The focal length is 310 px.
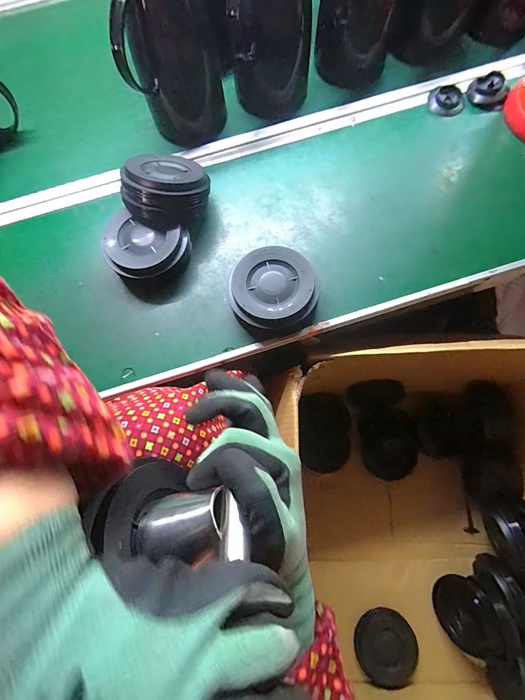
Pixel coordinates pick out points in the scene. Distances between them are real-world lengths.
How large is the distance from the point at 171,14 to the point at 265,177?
0.724 ft

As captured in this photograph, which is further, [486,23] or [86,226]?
[486,23]

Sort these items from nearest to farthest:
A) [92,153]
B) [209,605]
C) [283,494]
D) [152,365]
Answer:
[209,605], [283,494], [152,365], [92,153]

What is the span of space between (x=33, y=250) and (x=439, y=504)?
90.9cm

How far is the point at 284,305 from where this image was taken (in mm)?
403

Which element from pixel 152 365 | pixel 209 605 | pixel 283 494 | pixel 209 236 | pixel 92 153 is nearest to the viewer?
pixel 209 605

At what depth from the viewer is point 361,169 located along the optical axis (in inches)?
20.05

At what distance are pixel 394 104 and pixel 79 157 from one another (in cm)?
55.5

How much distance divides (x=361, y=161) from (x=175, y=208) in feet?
1.031

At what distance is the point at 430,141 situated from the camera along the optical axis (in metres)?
0.518

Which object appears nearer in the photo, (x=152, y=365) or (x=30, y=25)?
(x=152, y=365)

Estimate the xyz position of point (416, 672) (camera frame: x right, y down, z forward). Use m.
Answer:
(0.311, 0.651, 0.632)

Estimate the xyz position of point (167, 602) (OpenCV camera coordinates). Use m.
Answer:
(-0.040, 0.106, 0.131)

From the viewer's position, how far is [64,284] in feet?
1.535

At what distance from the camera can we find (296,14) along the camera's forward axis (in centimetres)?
45.7

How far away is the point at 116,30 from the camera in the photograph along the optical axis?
1.246 ft

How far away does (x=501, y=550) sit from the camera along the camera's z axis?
23.78 inches

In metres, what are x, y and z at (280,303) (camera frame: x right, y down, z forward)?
(0.024, -0.060, 0.408)

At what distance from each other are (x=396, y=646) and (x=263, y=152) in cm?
96.8

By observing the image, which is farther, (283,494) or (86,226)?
(86,226)

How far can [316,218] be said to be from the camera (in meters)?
0.490

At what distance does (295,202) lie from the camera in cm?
50.0

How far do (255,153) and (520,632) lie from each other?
94.0 cm
